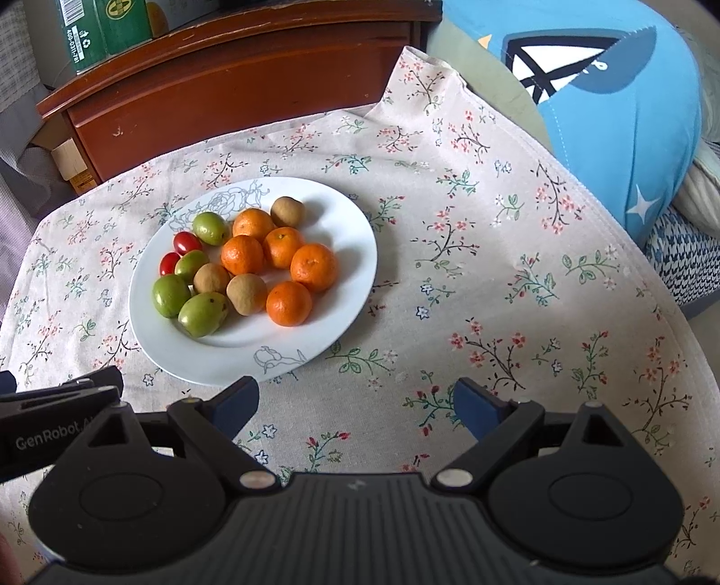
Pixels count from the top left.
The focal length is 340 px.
(1) Which of the white plate located at x=248, y=346 or the small orange located at x=288, y=305 would be the wrong answer to 'which is bigger in real life?'
Solution: the small orange
(2) To describe the small orange located at x=288, y=305 compared to the white plate located at x=248, y=346 in real life, which word is accurate, smaller or bigger?
Solution: smaller
(3) Does the small red fruit located at x=186, y=242 come after or before the image centre in a left-to-right scan?
Solution: before
(4) Does the right half of the photo contain less or more of the green fruit located at x=203, y=313 than the left half?
Solution: less
(5) Which side edge of the frame is the green fruit located at x=203, y=313 closest to: right or left?
Solution: left
